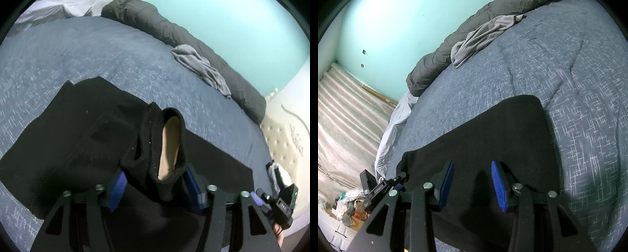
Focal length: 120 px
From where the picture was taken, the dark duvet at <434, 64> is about 81.9cm away.
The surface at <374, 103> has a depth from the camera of 139.0cm.
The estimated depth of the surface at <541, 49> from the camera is 19.2cm.
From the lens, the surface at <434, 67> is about 83.3cm away.
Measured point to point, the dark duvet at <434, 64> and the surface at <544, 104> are 94.5cm apart.
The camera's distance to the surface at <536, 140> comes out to 12.1cm.
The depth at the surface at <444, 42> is 75.9cm.
